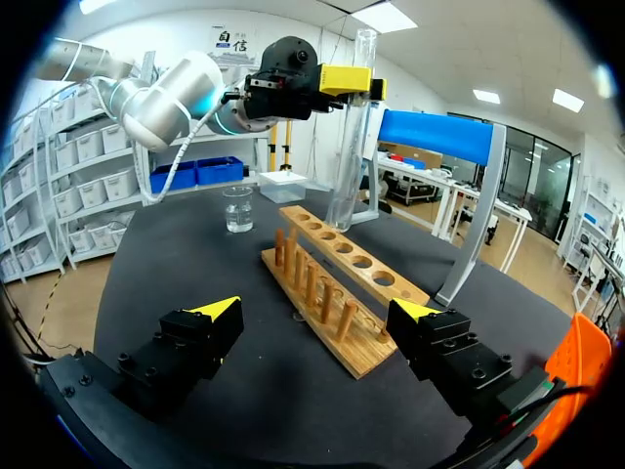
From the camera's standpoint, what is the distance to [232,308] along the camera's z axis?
0.298ft

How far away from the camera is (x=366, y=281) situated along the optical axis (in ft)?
0.572

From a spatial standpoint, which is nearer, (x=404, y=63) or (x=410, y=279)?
(x=410, y=279)

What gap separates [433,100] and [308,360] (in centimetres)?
562.4

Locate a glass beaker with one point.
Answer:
(237, 208)

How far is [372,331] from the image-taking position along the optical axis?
20.2 cm

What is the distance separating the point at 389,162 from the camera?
1956 mm

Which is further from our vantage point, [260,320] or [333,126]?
[333,126]

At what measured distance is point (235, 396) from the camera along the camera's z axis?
132mm

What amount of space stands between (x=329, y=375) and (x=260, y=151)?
2.335m

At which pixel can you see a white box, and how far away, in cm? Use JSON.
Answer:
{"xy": [283, 184], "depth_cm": 55.7}

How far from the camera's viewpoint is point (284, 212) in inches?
11.90

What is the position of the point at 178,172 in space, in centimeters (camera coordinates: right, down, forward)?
(-110.1, -44.3, 132.7)

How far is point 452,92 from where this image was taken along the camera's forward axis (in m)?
3.311

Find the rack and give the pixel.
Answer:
(337, 283)

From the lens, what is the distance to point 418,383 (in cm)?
14.8

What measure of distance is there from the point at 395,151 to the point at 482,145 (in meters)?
3.229

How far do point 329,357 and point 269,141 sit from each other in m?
1.823

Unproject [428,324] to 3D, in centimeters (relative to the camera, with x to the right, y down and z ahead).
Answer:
(4.3, 3.7, 6.4)

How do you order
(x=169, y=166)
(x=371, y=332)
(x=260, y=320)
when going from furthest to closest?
(x=169, y=166) → (x=260, y=320) → (x=371, y=332)

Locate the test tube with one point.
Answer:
[350,127]
